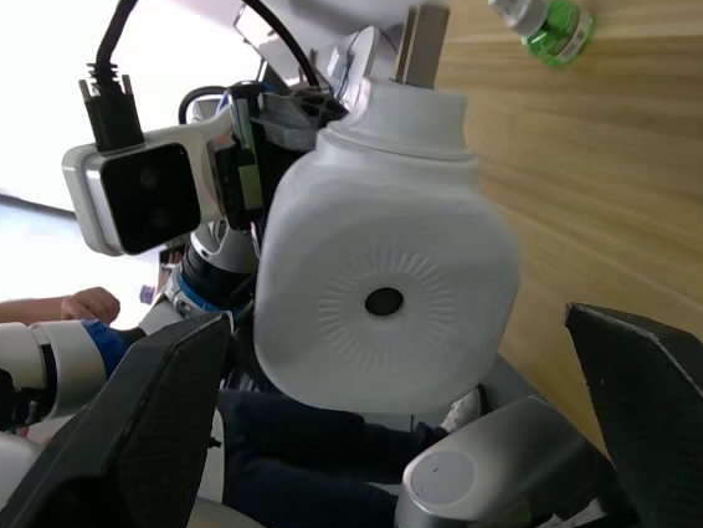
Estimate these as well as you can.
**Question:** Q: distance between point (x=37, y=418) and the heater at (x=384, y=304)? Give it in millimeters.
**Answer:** Estimated: 285 mm.

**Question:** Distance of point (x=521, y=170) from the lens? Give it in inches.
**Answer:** Around 15.4 in.

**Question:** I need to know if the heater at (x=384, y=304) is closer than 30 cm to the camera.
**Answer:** Yep

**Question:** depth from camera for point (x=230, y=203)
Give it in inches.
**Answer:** Point (x=230, y=203) sits about 8.1 in away.

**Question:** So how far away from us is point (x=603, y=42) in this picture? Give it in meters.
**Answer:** The camera is 0.341 m from point (x=603, y=42).

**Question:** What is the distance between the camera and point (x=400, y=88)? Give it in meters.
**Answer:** Roughly 0.093 m from the viewpoint.

